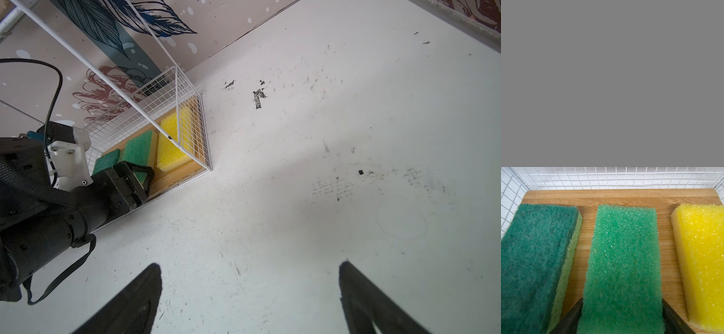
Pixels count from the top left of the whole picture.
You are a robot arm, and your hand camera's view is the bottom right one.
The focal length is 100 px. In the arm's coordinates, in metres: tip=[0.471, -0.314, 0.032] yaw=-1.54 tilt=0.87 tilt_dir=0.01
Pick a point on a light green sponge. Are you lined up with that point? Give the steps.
Light green sponge: pixel (622, 257)
Where the gripper would land if it went straight down: (619, 302)
Error right in the image ≈ 0.002 m
Error up in the image ≈ 0.037 m
Image right, in the arm's axes = (cos(yaw), sin(yaw)) = (cos(-1.54), sin(-1.54)) = (0.031, -1.000)
Image up, in the arm's axes = (-sin(yaw), cos(yaw)) = (1.000, 0.031)
Move = error right × image right + error up × image up = 0.002 × (0.031, -1.000) + 0.037 × (1.000, 0.031) = (0.037, -0.001) m
Goal = tip + move = (0.471, -0.314) + (0.037, -0.001) = (0.508, -0.315) m
Distance to move = √(0.037² + (-0.001)²) = 0.037 m
Lined up (within 0.02 m)? 0.037 ≥ 0.02, so no
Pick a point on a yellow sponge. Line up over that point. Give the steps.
Yellow sponge: pixel (720, 266)
Where the gripper would land if it went straight down: (619, 302)
Error right in the image ≈ 0.091 m
Error up in the image ≈ 0.028 m
Image right, in the arm's axes = (cos(yaw), sin(yaw)) = (cos(-1.54), sin(-1.54)) = (0.031, -1.000)
Image up, in the arm's axes = (-sin(yaw), cos(yaw)) = (1.000, 0.031)
Move = error right × image right + error up × image up = 0.091 × (0.031, -1.000) + 0.028 × (1.000, 0.031) = (0.031, -0.090) m
Goal = tip + move = (0.471, -0.314) + (0.031, -0.090) = (0.502, -0.404) m
Distance to move = √(0.031² + (-0.090)²) = 0.095 m
Lined up to begin with (within 0.02 m)? 0.095 ≥ 0.02, so no
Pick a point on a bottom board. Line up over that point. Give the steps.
Bottom board: pixel (617, 197)
Where the gripper would land if it went straight down: (619, 302)
Error right in the image ≈ -0.002 m
Error up in the image ≈ 0.127 m
Image right, in the arm's axes = (cos(yaw), sin(yaw)) = (cos(-1.54), sin(-1.54)) = (0.031, -1.000)
Image up, in the arm's axes = (-sin(yaw), cos(yaw)) = (1.000, 0.031)
Move = error right × image right + error up × image up = -0.002 × (0.031, -1.000) + 0.127 × (1.000, 0.031) = (0.127, 0.006) m
Goal = tip + move = (0.471, -0.314) + (0.127, 0.006) = (0.598, -0.308) m
Distance to move = √(0.127² + 0.006²) = 0.127 m
Lined up to begin with (within 0.02 m)? 0.127 ≥ 0.02, so no
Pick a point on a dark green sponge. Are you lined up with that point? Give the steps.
Dark green sponge: pixel (528, 257)
Where the gripper would land if it went straight down: (619, 302)
Error right in the image ≈ -0.084 m
Error up in the image ≈ 0.038 m
Image right, in the arm's axes = (cos(yaw), sin(yaw)) = (cos(-1.54), sin(-1.54)) = (0.031, -1.000)
Image up, in the arm's axes = (-sin(yaw), cos(yaw)) = (1.000, 0.031)
Move = error right × image right + error up × image up = -0.084 × (0.031, -1.000) + 0.038 × (1.000, 0.031) = (0.035, 0.085) m
Goal = tip + move = (0.471, -0.314) + (0.035, 0.085) = (0.506, -0.229) m
Distance to move = √(0.035² + 0.085²) = 0.092 m
Lined up (within 0.02 m)? 0.092 ≥ 0.02, so no
